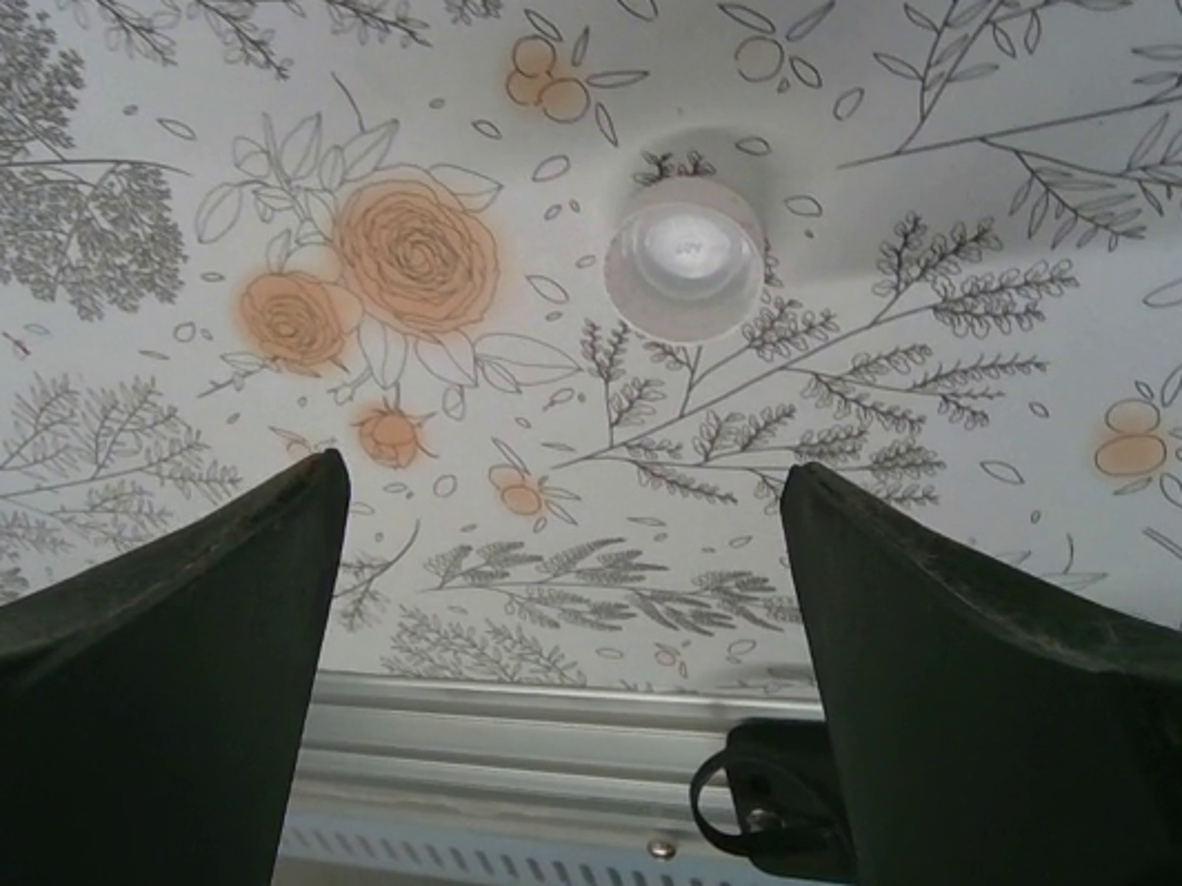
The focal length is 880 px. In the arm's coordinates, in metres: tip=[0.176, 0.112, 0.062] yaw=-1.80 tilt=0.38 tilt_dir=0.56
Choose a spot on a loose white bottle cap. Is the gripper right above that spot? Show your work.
Loose white bottle cap: at (685, 260)
Where the gripper would land: (631, 318)
Error right in the picture ≈ 0.011 m
Error up in the picture ≈ 0.018 m
Picture right, in the arm's axes = (cos(yaw), sin(yaw)) = (cos(-1.80), sin(-1.80)) = (-0.227, -0.974)
Picture up, in the arm's axes = (-sin(yaw), cos(yaw)) = (0.974, -0.227)
Move = error right × picture right + error up × picture up = 0.011 × (-0.227, -0.974) + 0.018 × (0.974, -0.227) = (0.015, -0.015) m
New position = tip + move = (0.176, 0.112) + (0.015, -0.015) = (0.191, 0.097) m
Distance to move = √(0.015² + (-0.015)²) = 0.021 m
Lined up (within 0.02 m)? 0.021 ≥ 0.02, so no
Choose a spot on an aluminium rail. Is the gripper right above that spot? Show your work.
Aluminium rail: at (527, 722)
Where the gripper would land: (631, 318)
Error right in the picture ≈ -0.029 m
Error up in the picture ≈ -0.164 m
Picture right, in the arm's axes = (cos(yaw), sin(yaw)) = (cos(-1.80), sin(-1.80)) = (-0.227, -0.974)
Picture up, in the arm's axes = (-sin(yaw), cos(yaw)) = (0.974, -0.227)
Move = error right × picture right + error up × picture up = -0.029 × (-0.227, -0.974) + (-0.164) × (0.974, -0.227) = (-0.153, 0.065) m
New position = tip + move = (0.176, 0.112) + (-0.153, 0.065) = (0.023, 0.177) m
Distance to move = √((-0.153)² + 0.065²) = 0.166 m
Lined up (within 0.02 m)? 0.166 ≥ 0.02, so no
